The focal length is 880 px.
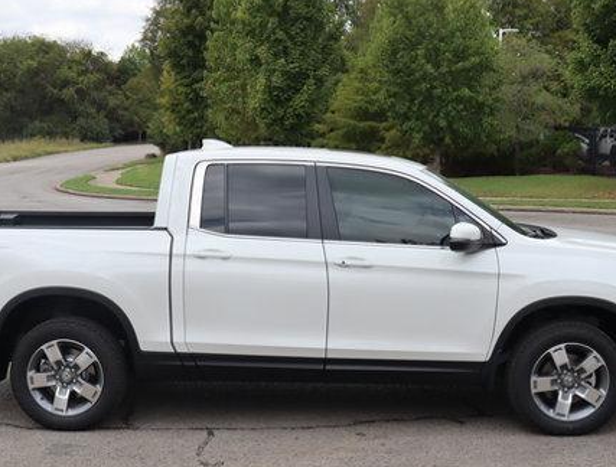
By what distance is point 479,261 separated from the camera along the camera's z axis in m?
5.46

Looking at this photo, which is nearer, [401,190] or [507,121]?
[401,190]

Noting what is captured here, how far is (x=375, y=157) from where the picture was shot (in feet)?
19.4

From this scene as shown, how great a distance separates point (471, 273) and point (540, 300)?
452mm

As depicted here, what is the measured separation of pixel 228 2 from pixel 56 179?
48.7ft

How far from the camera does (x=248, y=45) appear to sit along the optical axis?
2949cm

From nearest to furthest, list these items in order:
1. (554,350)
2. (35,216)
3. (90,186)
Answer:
1. (554,350)
2. (35,216)
3. (90,186)

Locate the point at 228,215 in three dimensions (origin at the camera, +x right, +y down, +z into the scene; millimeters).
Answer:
(-503, -114, 5608)

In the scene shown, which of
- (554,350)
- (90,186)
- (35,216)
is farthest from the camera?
(90,186)

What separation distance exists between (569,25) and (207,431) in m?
57.0

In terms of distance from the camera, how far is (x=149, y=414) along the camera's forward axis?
19.6 ft

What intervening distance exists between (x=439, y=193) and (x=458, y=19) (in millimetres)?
25364

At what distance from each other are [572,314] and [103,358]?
297 cm

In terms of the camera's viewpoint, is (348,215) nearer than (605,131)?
Yes

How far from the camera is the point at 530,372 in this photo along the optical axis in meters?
5.44

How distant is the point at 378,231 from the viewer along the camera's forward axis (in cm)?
555

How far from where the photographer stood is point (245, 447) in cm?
529

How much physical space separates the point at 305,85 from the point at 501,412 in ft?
79.3

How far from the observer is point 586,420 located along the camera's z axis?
216 inches

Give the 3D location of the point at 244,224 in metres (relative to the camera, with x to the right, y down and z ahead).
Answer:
(-0.40, -0.06, 5.59)

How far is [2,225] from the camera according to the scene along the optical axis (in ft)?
19.6

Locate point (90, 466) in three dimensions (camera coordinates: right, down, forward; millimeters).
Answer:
(-1240, 1326, 4960)

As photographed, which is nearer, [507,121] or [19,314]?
[19,314]
